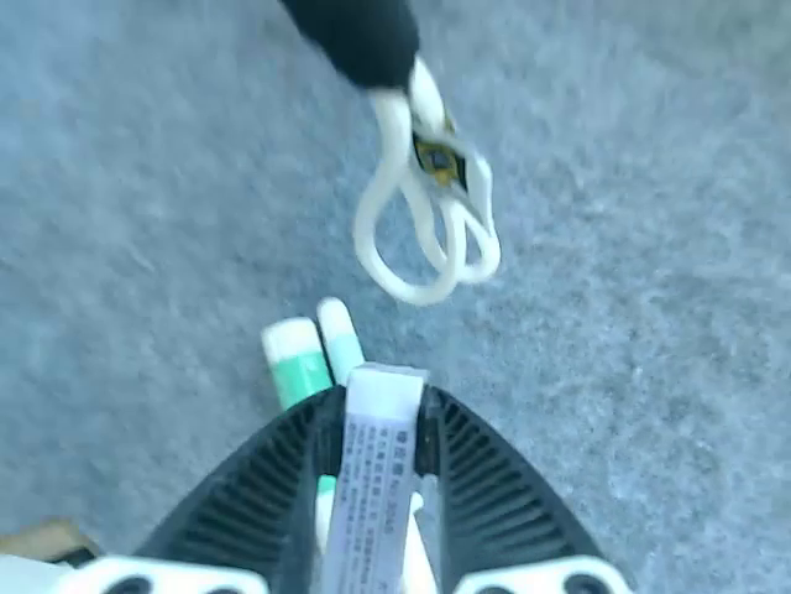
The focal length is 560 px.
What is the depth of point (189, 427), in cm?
21.2
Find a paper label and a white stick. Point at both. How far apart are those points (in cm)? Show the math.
Paper label: at (372, 495), depth: about 11.9 cm
White stick: at (386, 386), depth: about 12.4 cm
Gap across the image: about 2.3 cm
Depth gap = 12.4 - 11.9 = 0.5 cm
Total distance = sqrt(gap across the image^2 + depth gap^2) = sqrt(2.3^2 + 0.5^2) = 2.4 cm
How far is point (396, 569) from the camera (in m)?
0.12
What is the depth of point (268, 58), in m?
0.23
